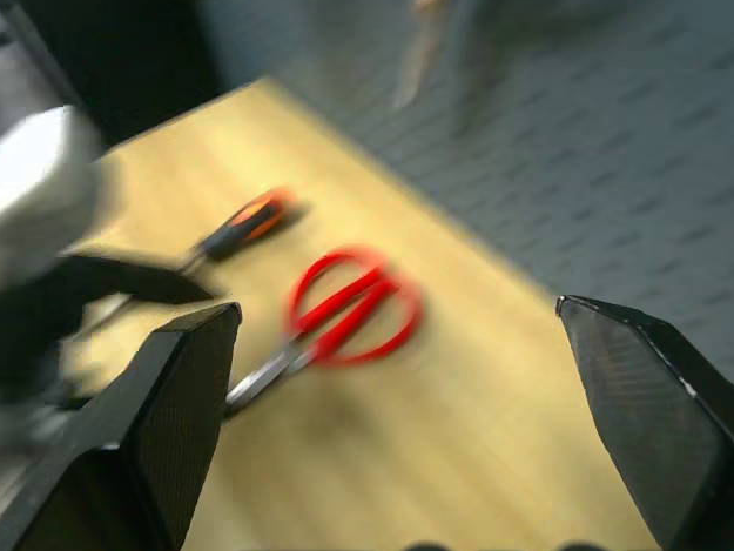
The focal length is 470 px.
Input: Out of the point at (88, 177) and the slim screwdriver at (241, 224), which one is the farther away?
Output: the slim screwdriver at (241, 224)
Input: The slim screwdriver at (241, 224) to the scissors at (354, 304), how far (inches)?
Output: about 4.4 in
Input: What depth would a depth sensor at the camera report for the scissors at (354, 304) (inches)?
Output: about 13.0 in
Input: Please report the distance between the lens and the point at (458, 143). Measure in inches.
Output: about 12.3 in
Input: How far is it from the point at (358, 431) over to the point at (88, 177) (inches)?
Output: about 7.9 in
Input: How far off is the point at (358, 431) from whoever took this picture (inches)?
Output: about 10.9 in
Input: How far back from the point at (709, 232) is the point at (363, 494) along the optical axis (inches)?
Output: about 1.8 in
